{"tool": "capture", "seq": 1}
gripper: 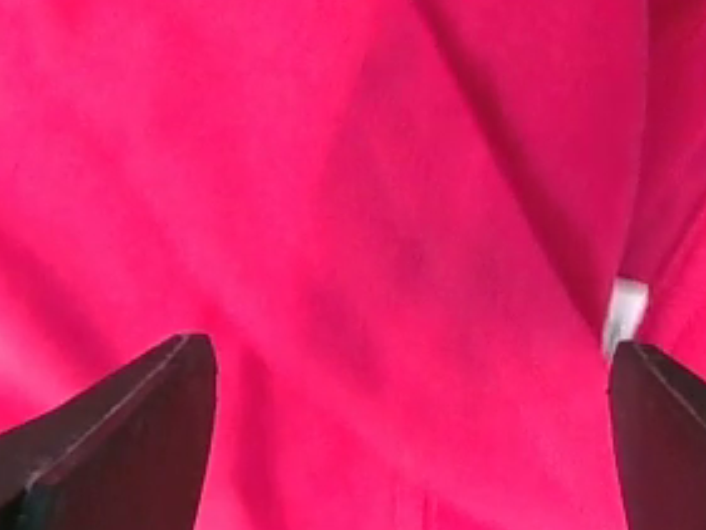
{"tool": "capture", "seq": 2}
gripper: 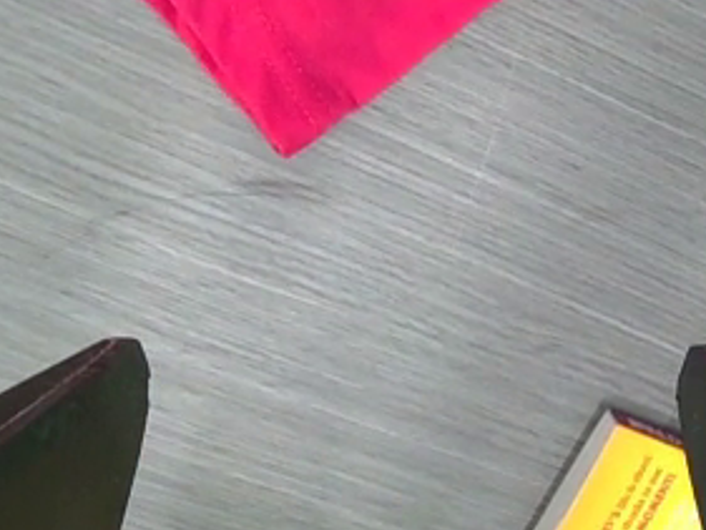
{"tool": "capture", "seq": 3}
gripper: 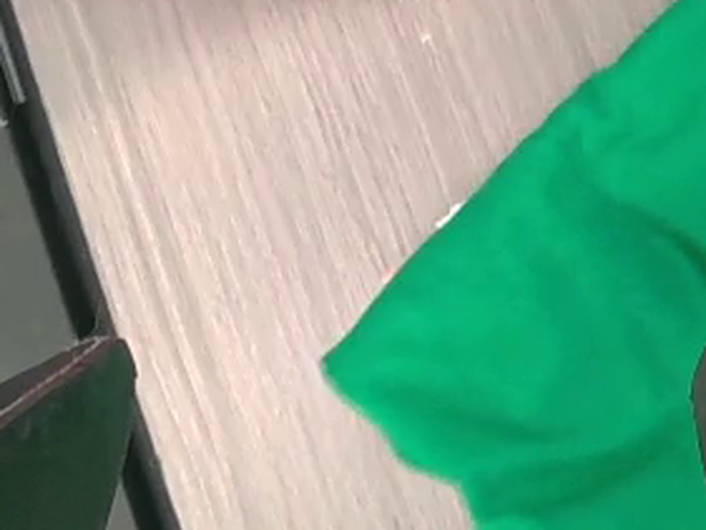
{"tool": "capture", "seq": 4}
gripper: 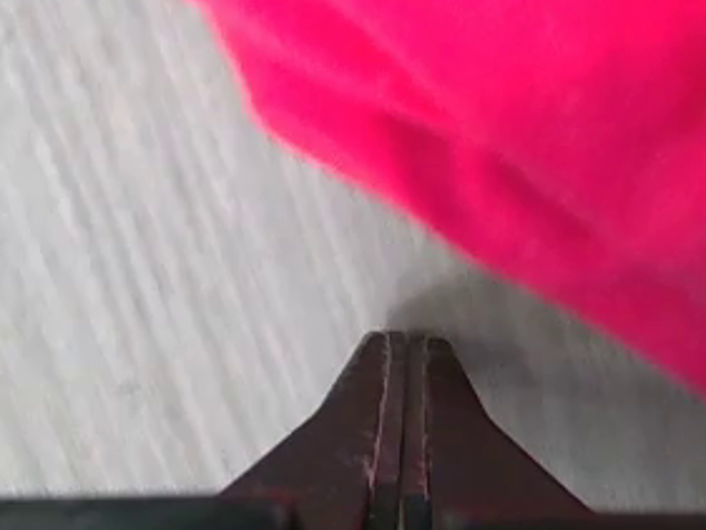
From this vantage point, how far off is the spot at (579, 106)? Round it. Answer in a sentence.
The scene depth at the spot at (579, 106) is 9 cm.
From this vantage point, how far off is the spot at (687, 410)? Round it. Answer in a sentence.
The z-distance from the camera to the spot at (687, 410) is 14 cm.
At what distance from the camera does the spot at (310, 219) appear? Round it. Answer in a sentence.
The camera is separated from the spot at (310, 219) by 15 cm.
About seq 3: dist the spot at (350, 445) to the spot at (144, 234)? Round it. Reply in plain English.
Straight-line distance, the spot at (350, 445) to the spot at (144, 234): 13 cm.
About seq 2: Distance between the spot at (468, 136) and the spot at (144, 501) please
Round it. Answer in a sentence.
distance from the spot at (468, 136) to the spot at (144, 501) is roughly 17 cm
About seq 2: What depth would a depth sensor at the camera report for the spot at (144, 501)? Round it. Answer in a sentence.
The camera is separated from the spot at (144, 501) by 36 cm.
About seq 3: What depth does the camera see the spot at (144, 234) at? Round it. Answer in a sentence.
From the lens, the spot at (144, 234) is about 45 cm away.
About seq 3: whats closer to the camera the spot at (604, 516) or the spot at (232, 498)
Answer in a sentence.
Between the spot at (604, 516) and the spot at (232, 498), the lens is nearest to the spot at (604, 516).
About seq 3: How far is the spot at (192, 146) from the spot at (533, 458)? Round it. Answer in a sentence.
As the crow flies, the spot at (192, 146) to the spot at (533, 458) is 22 cm.
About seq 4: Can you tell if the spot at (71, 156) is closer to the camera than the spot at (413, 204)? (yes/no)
No.
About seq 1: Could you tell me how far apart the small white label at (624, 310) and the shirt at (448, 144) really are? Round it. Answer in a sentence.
From the small white label at (624, 310) to the shirt at (448, 144) it is 5 cm.
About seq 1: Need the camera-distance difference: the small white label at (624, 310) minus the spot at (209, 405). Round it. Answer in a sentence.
From the camera, the small white label at (624, 310) is more distant than the spot at (209, 405) by 5 cm.
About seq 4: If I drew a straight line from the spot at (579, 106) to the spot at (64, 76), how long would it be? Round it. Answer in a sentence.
distance from the spot at (579, 106) to the spot at (64, 76) is roughly 9 cm
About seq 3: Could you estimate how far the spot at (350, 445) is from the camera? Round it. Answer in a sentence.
Along the camera's viewing axis, the spot at (350, 445) is 42 cm out.
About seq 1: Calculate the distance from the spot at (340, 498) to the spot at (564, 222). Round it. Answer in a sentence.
The 3D distance between the spot at (340, 498) and the spot at (564, 222) comes to 8 cm.
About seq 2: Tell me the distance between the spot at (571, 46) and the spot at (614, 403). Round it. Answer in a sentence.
Measured point to point, the spot at (571, 46) and the spot at (614, 403) are 13 cm apart.
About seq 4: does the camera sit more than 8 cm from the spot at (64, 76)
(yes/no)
Yes.
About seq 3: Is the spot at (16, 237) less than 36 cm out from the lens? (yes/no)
No.
